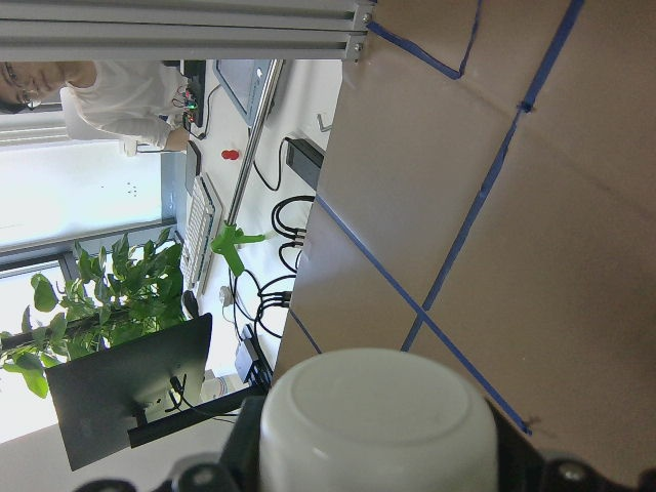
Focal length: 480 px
Q: How far does the camera sit from the point at 315,163 (centimetres)? Reply in plain English.
A: Close to 74.9 cm.
Q: How far back from the point at 630,118 is the point at 499,208 along the optical axis (centimetres)? Reply in plain English.
A: Something like 10.4 cm.
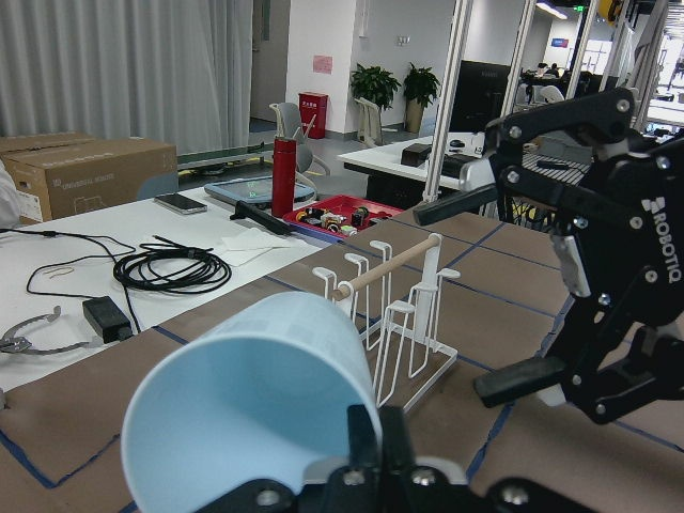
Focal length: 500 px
Q: How far does the camera sit from the point at 453,488 (centimetres)? Reply in plain English.
A: Close to 11.2 cm.
Q: How far back from the point at 308,426 is the point at 532,468 along the optical axis (centimetres)? Reply in plain English.
A: Something like 33.9 cm.
